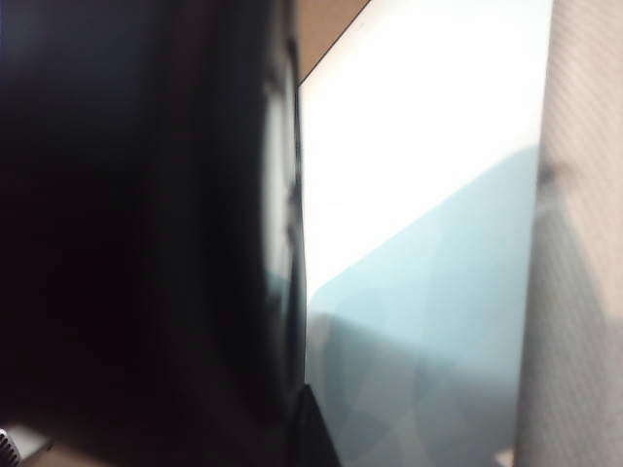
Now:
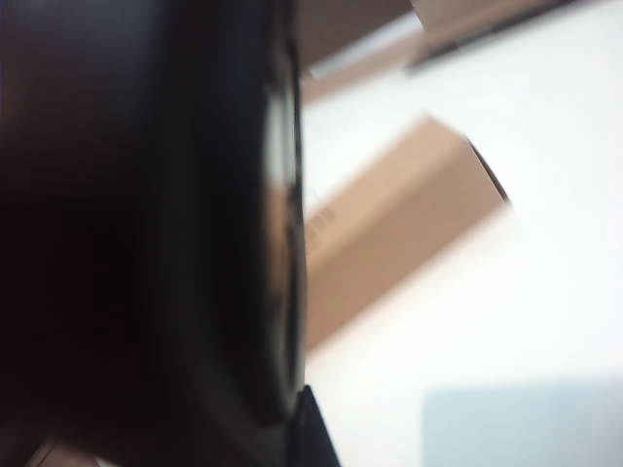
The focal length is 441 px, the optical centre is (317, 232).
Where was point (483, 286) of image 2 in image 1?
[384, 61]
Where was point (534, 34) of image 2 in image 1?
out of view
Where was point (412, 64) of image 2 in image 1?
out of view
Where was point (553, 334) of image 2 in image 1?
[458, 86]
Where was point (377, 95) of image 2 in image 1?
out of view
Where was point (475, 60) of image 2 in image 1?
out of view
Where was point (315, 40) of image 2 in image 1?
out of view
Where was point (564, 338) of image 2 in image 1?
[470, 86]
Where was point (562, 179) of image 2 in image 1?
out of view
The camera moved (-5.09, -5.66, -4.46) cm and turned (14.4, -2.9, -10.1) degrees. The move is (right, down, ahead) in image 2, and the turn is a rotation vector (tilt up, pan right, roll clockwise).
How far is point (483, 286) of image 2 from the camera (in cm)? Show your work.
Match in image 1: (384, 61)
Lens distortion: small
Without the rotation = (384, 61) rotated by (-14.4, 2.9, 10.1) degrees = (421, 193)
Parallax in y = 193 - 286 = -93 px
Pixels from centre = 193 - 232 = -39 px
Depth = (focal length * move down - pixels from centre * move ahead) / parallax = (441 * (-5.66) - (-39) * (-4.46)) / (-93) = (-2496.06 - 173.94) / (-93) = -2670 / (-93) = 28.7 cm
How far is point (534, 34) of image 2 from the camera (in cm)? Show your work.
Match in image 1: out of view, so can't triangulate
Estimated depth ~ 45.2 cm
